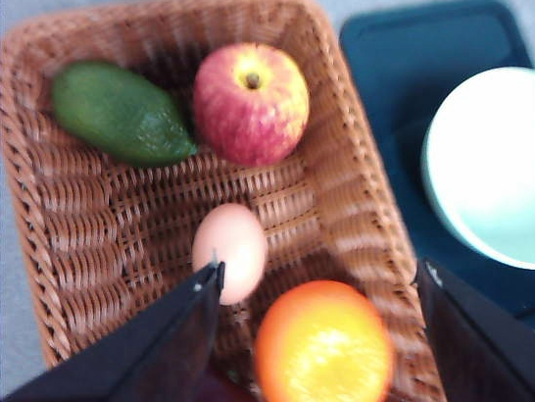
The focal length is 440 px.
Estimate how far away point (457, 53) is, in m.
0.380
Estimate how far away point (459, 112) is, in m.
0.326
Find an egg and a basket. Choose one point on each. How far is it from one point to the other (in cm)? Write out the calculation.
Egg: at (230, 234), depth ≈ 26.1 cm
Basket: at (107, 226), depth ≈ 27.7 cm
Offset in the image plane ≈ 8.0 cm
Depth offset = 27.7 - 26.1 = 1.6 cm
Straight-line distance = √(offset in the image plane² + depth offset²) = √(8.0² + 1.6²) = 8.2 cm
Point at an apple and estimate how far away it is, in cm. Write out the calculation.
Pixel: (250, 95)
Edge pixels: (251, 43), (251, 166)
Span in the image = 166 - 43 = 123 px
True span ≈ 7.4 cm
Depth = focal length × true span / span in the image = 440 × 7.4 / 123 = 26.5 cm
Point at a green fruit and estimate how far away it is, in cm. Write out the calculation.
Pixel: (107, 105)
Edge pixels: (105, 151), (144, 80)
Span in the image = √((144 - 105)² + (151 - 80)²) = 81 px
True span ≈ 4.7 cm
Depth = focal length × true span / span in the image = 440 × 4.7 / 81 = 25.5 cm
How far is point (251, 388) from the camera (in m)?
0.278
